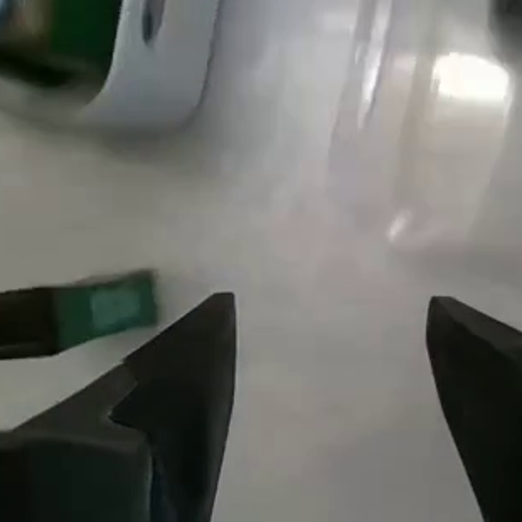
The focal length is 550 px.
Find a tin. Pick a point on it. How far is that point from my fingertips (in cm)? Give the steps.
Where the fingertips would meet: pixel (329, 316), depth ≈ 10.9 cm
Tin: pixel (56, 319), depth ≈ 24.3 cm
Forward = object depth - fingertip depth = 24.3 - 10.9 = 13.4 cm
Right of the fingertips ≈ -10.9 cm
Down from the fingertips ≈ 2.4 cm
Straight-line distance = √(forward² + right² + down²) = √(13.4² + (-10.9)² + 2.4²) = 17.4 cm
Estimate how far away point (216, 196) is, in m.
0.301
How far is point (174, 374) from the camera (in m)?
0.070
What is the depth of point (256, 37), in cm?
29.0
